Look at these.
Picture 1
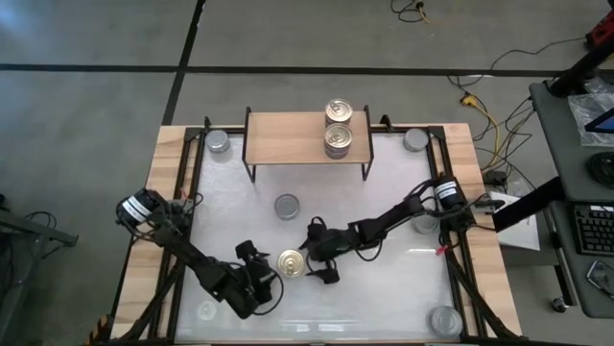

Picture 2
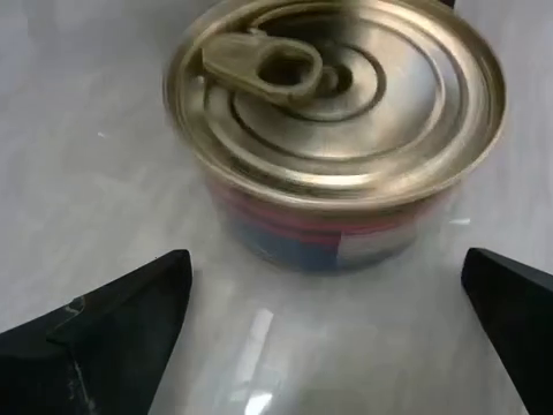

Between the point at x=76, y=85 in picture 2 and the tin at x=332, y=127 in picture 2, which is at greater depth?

the point at x=76, y=85 in picture 2

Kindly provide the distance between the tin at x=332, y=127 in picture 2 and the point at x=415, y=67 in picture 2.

about 2.9 centimetres

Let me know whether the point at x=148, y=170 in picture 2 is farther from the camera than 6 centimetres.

yes

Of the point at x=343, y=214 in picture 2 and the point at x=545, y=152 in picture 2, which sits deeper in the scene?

the point at x=545, y=152 in picture 2

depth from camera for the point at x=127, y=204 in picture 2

about 13.1 centimetres

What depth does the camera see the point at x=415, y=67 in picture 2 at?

about 9.3 centimetres

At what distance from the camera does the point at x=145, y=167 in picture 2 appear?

about 13.9 centimetres

